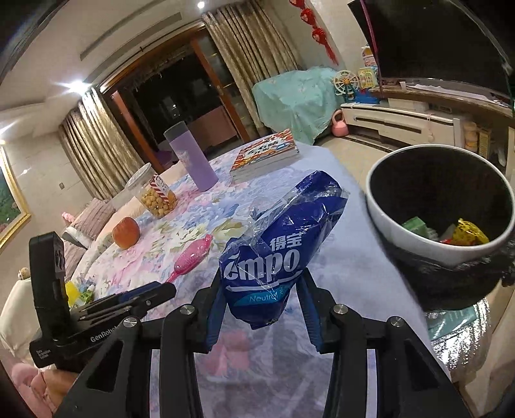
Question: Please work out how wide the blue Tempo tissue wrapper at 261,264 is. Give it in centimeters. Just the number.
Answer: 3.6

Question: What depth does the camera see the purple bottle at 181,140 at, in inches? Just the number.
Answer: 17.1

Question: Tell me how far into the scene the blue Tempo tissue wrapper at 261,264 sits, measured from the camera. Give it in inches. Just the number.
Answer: 3.8

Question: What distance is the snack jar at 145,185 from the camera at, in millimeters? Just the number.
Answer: 469

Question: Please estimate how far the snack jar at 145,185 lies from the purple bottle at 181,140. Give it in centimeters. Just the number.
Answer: 16.0

